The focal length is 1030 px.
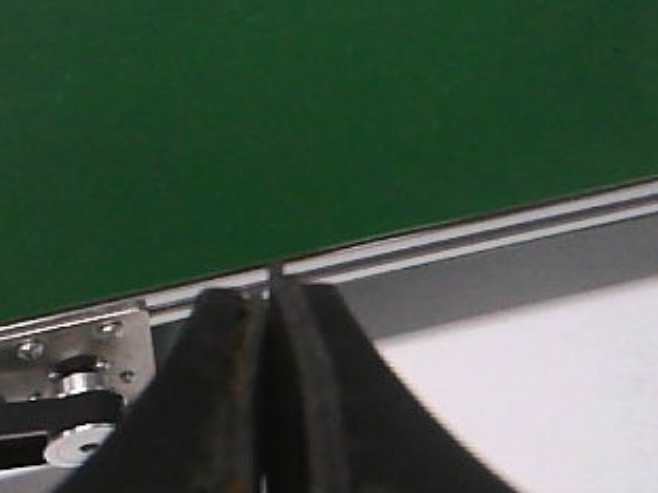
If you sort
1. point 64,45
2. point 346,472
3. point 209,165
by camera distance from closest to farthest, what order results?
point 346,472
point 209,165
point 64,45

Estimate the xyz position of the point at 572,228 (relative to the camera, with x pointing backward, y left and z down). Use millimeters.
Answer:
(-357, -82, -7)

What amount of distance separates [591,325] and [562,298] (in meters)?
0.014

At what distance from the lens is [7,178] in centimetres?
33.7

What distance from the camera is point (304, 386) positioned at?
0.311 feet

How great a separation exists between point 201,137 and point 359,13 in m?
0.082

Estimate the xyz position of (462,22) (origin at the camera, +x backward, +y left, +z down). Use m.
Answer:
(-0.382, -0.050, -0.083)

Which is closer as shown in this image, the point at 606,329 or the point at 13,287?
the point at 13,287

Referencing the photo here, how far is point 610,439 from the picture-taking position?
0.375m

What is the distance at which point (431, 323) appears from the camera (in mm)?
393

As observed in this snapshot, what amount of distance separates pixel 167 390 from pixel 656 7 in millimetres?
340

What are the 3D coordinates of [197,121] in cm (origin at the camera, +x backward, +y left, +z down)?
(-35.3, 4.5, -4.3)

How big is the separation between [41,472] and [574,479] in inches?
7.06

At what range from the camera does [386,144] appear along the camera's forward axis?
351 millimetres

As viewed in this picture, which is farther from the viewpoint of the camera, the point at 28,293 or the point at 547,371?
the point at 547,371

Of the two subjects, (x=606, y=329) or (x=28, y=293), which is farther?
(x=606, y=329)

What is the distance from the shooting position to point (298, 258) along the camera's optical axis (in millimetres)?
328

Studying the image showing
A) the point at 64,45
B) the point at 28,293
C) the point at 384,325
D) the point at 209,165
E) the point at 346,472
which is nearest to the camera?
the point at 346,472

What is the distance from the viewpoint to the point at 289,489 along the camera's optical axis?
0.346 feet

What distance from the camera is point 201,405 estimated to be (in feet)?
0.299

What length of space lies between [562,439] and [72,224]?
0.183 m

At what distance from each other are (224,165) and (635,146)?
0.138 metres

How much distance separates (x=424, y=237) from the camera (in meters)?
0.336
